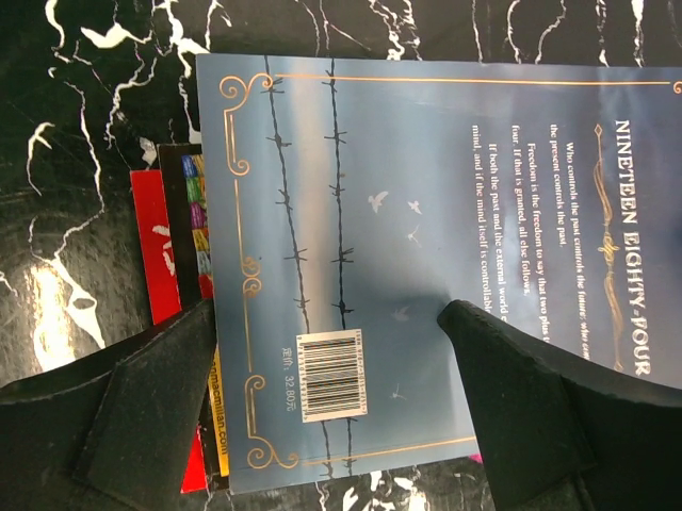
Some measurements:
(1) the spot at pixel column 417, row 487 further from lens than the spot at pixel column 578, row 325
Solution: Yes
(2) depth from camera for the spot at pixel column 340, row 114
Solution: ~0.142 m
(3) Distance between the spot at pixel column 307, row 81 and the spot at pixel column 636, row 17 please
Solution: ~0.267 m
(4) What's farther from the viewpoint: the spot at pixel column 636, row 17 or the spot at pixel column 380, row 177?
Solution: The spot at pixel column 636, row 17
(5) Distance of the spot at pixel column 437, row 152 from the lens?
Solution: ~0.149 m
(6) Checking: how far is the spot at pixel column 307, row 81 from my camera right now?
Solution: ~0.139 m
